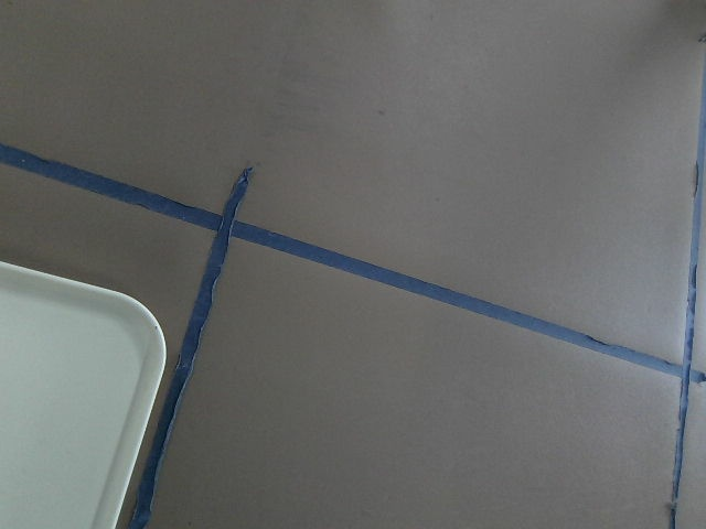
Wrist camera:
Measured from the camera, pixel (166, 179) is 30cm away.
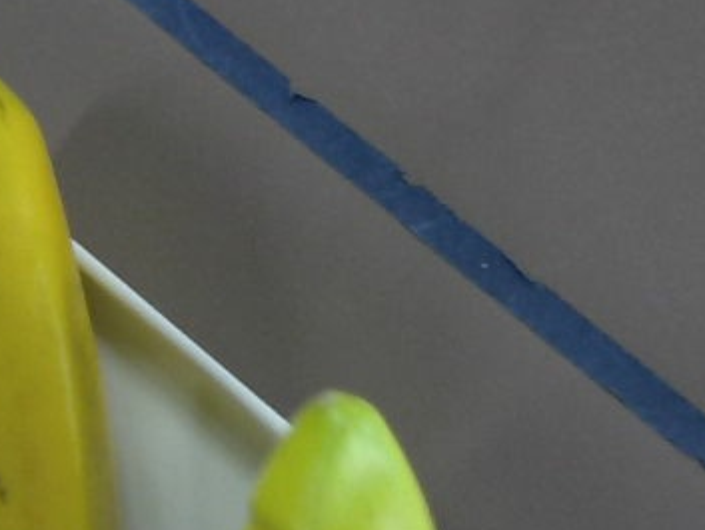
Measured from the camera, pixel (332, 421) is 16cm away.
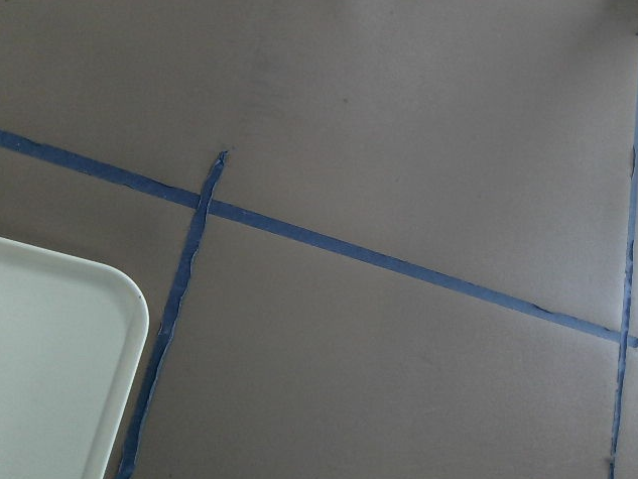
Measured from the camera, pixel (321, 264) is 33cm away.
